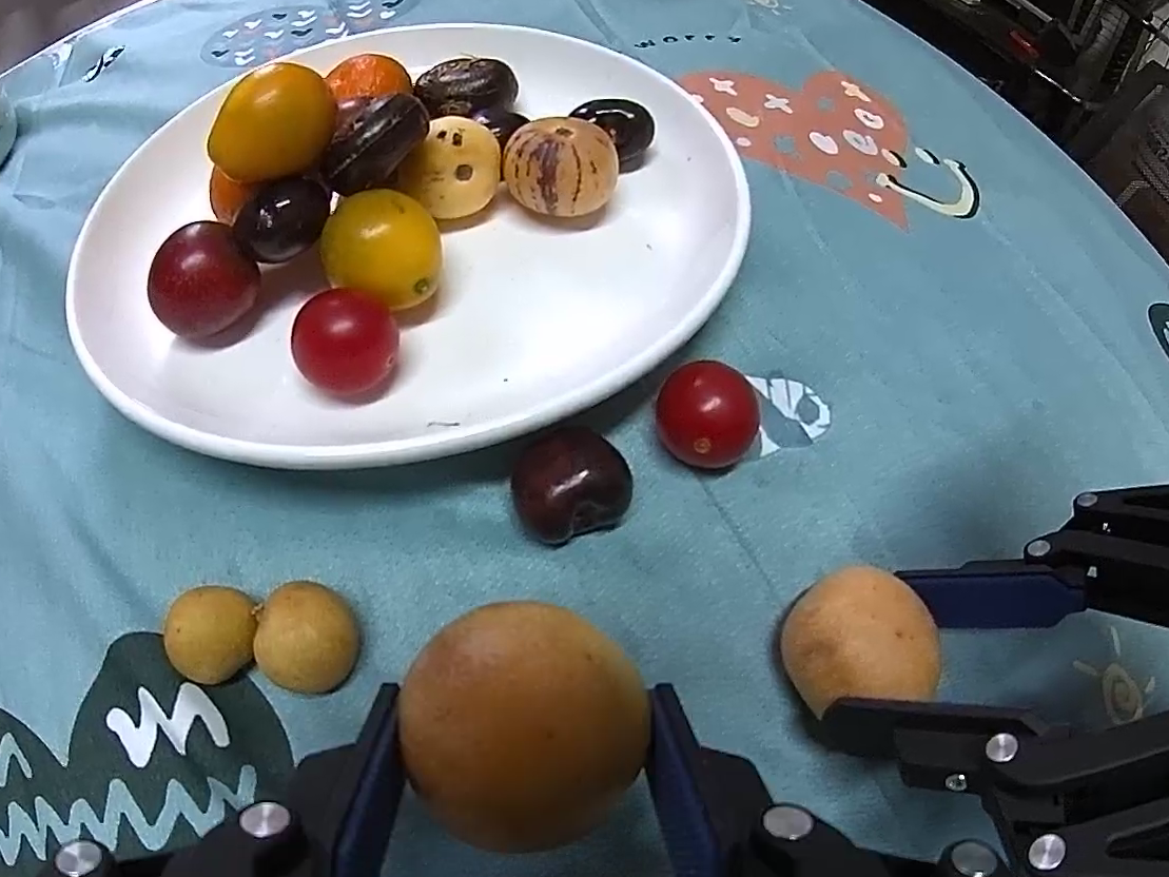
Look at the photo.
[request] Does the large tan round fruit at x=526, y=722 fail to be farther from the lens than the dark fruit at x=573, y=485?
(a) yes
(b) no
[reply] a
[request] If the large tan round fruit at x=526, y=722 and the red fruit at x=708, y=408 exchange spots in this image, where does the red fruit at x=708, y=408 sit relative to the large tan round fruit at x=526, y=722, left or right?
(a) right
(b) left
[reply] b
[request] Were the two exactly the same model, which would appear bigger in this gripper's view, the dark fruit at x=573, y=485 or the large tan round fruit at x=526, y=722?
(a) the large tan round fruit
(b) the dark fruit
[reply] a
